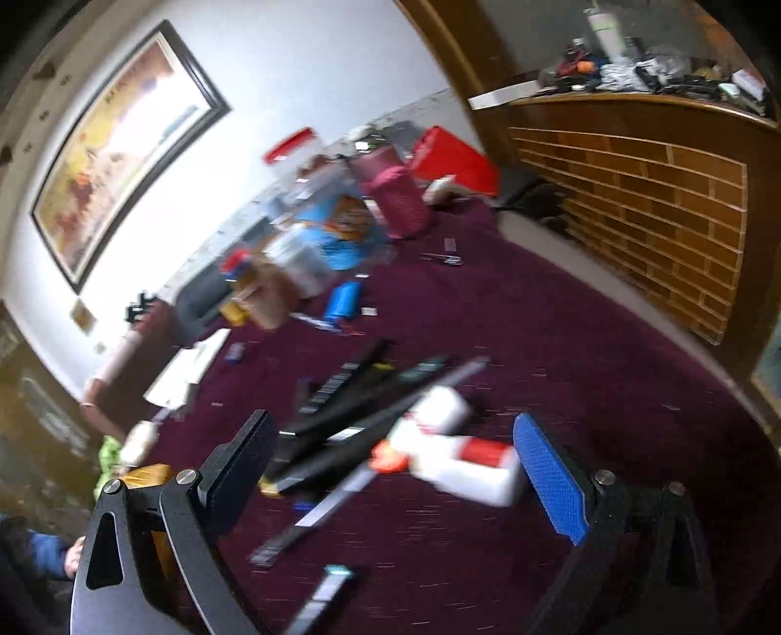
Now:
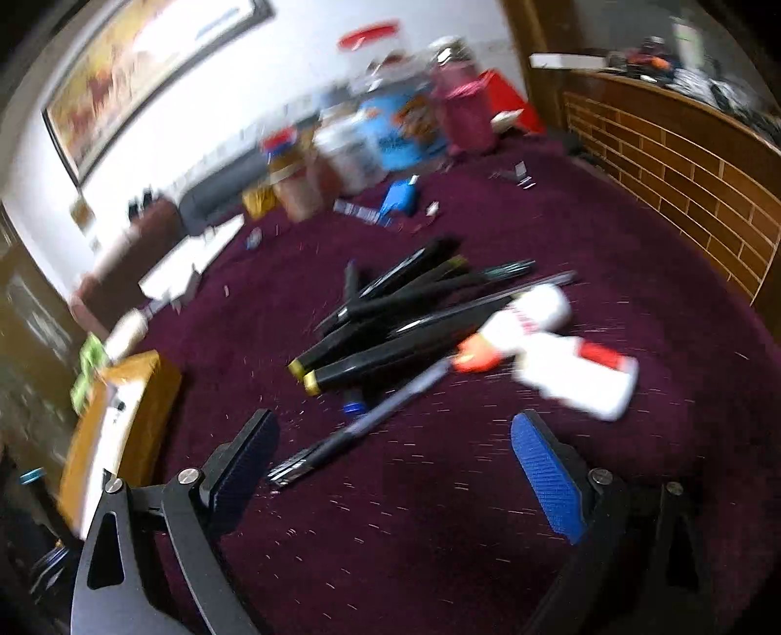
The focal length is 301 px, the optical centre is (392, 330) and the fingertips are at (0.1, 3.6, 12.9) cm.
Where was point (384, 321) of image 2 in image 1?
[323, 433]
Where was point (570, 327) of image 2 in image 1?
[477, 418]
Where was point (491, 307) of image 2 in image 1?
[400, 413]
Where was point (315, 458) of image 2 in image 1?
[283, 545]
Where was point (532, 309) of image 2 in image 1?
[431, 414]
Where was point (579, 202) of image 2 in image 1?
[500, 275]
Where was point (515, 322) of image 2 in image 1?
[415, 428]
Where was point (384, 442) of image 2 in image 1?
[329, 532]
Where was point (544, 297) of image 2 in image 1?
[440, 400]
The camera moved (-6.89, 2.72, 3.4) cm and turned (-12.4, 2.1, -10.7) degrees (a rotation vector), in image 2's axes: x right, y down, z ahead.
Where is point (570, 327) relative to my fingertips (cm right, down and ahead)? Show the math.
Match in image 1: (477, 418)
Lens distortion: too large to triangulate
Depth by eye: about 17.1 cm
Right of the camera: about 11.6 cm
Down from the camera: about -0.2 cm
From the fingertips = (right, down, depth) - fingertips = (11.6, -0.2, 17.1) - (0.1, 3.6, 12.9) = (11.5, -3.8, 4.2) cm
Would closing now pinch that exact spot? no
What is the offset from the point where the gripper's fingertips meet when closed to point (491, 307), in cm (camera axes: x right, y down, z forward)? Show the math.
Match in image 1: (400, 413)
Lens distortion: small
With the camera's turn undone = (400, 413) rotated by (12.4, -2.1, 10.7) degrees = (380, 345)
Shift in x = 380 - 491 = -111 px
Pixels from centre = 380 - 392 = -12 px
Depth = (focal length * move right - pixels from centre * move ahead) / shift = (301 * (-6.89) - (-12) * 3.4) / (-111) = (-2073.89 - (-40.8)) / (-111) = -2033.09 / (-111) = 18.3 cm
Right of the camera: about 6.3 cm
Down from the camera: about -1.5 cm
From the fingertips = (right, down, depth) - fingertips = (6.3, -1.5, 18.3) - (0.1, 3.6, 12.9) = (6.2, -5.1, 5.4) cm
Would closing now pinch that exact spot? no
